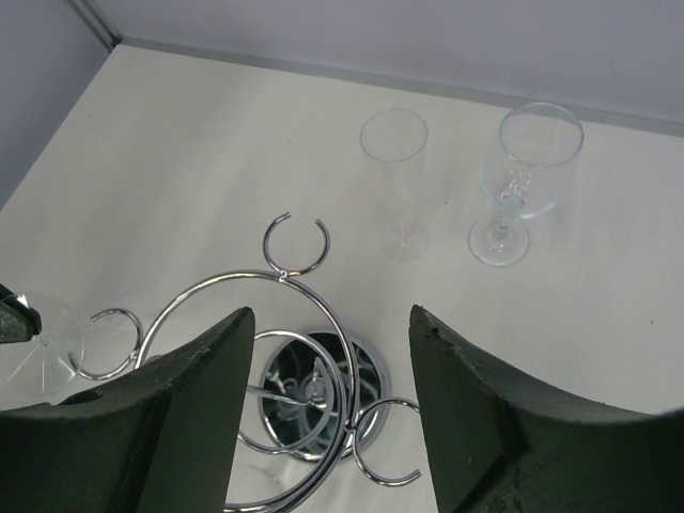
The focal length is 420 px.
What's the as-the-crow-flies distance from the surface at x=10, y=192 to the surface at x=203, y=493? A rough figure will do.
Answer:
84 centimetres
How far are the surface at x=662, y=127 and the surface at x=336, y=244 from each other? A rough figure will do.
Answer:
44 centimetres
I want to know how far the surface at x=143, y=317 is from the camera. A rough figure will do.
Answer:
54 centimetres
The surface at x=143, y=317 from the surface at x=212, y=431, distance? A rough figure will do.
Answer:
50 centimetres
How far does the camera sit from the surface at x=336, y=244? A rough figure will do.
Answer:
53 centimetres
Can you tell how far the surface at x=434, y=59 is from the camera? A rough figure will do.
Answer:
58 centimetres
